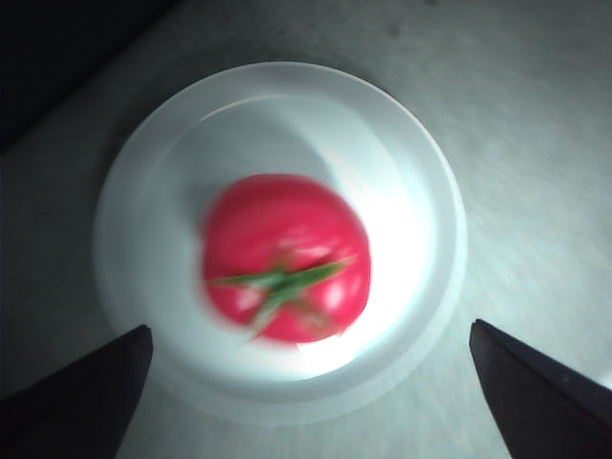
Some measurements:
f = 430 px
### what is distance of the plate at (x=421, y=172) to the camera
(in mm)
237 mm.

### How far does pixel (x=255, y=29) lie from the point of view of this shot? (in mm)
223 mm.

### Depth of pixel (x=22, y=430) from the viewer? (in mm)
75 mm.

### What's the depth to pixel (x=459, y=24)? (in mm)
235 mm.

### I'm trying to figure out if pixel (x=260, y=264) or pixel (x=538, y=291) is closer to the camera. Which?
Pixel (x=260, y=264).

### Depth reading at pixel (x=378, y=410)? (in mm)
269 mm.

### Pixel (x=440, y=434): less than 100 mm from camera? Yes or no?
No.

